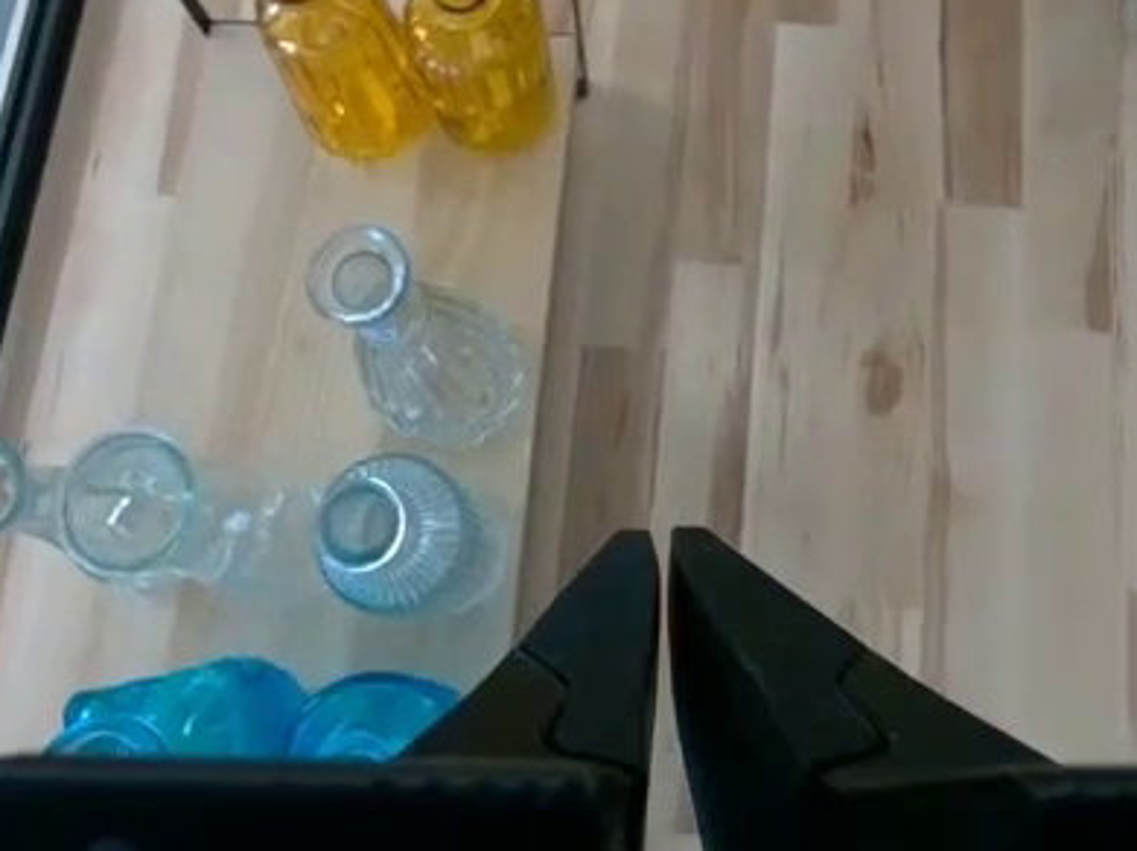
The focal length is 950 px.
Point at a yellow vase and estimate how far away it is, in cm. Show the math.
Position in the image: (327, 21)
Edge pixels: (281, 71), (391, 16)
Apparent size = sqrt((391 - 281)^2 + (71 - 16)^2) = 123 px
Real size: about 5.2 cm
Depth = focal length * real size / apparent size = 950 * 5.2 / 123 = 40.2 cm
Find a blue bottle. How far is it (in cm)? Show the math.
Position in the image: (217, 709)
Edge pixels: (65, 708), (301, 708)
Apparent size = 301 - 65 = 236 px
Real size: about 7.9 cm
Depth = focal length * real size / apparent size = 950 * 7.9 / 236 = 31.8 cm
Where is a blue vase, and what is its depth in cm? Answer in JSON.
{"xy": [374, 709], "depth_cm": 32.9}
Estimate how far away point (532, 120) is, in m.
0.450
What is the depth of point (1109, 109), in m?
0.494
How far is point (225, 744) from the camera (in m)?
0.318
